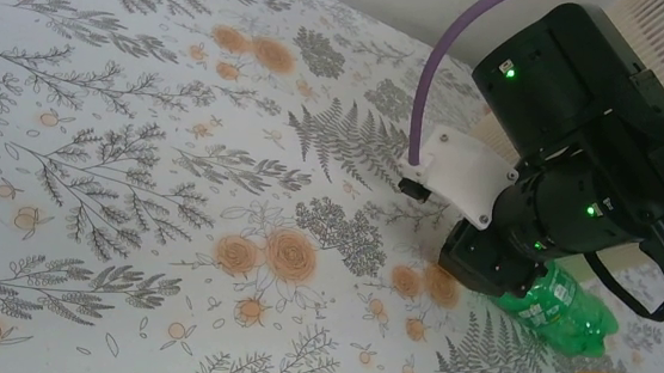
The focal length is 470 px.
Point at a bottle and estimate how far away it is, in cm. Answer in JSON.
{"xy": [567, 316], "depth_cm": 40.8}
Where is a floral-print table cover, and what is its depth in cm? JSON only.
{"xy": [179, 228], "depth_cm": 29.7}
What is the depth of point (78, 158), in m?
0.282
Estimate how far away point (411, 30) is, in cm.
63.9
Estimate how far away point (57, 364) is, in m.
0.230
